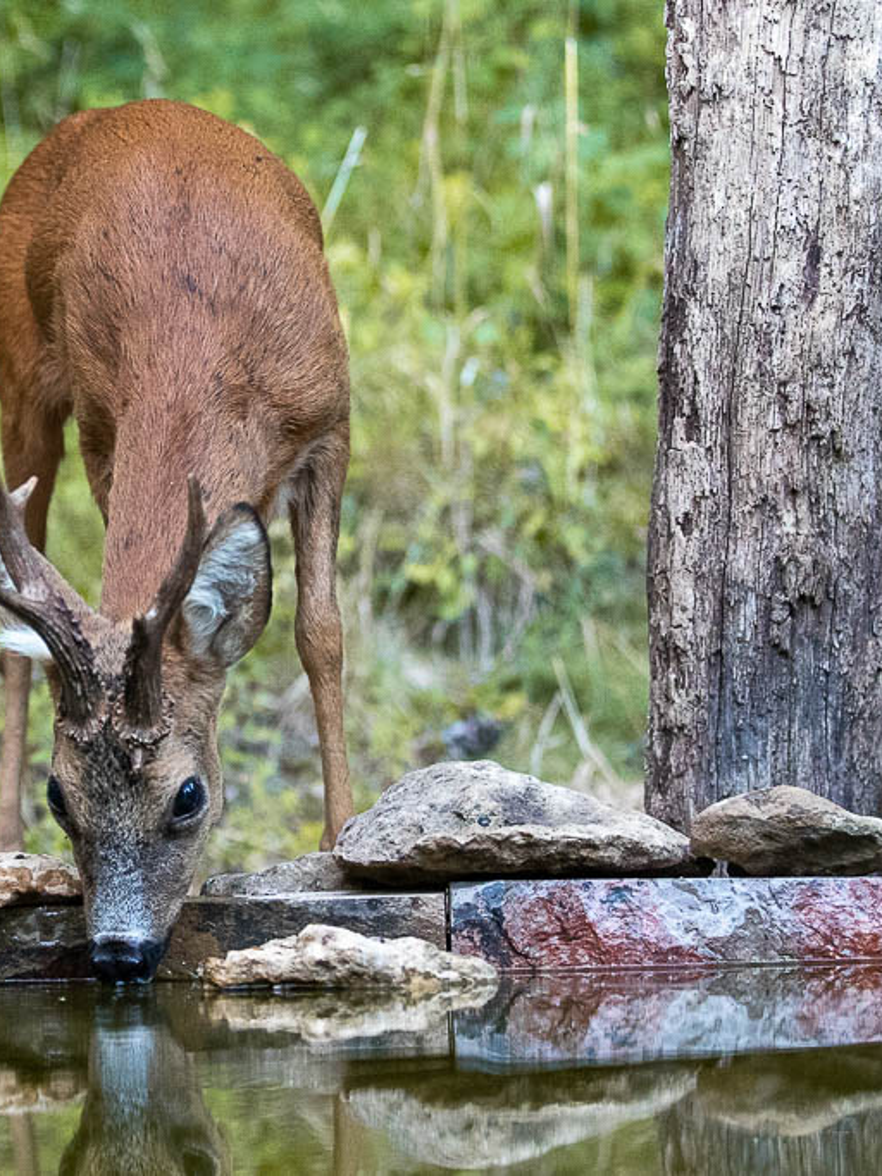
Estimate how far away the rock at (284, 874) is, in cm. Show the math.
Opposite edges: (202, 885), (346, 875)
True size ≈ 32.0 cm
Size in the image = √((346 - 202)² + (885 - 875)²) = 144 px
Focal length ≈ 4080 px
Depth = focal length × true size / size in the image = 4080 × 32.0 / 144 = 906.7 cm
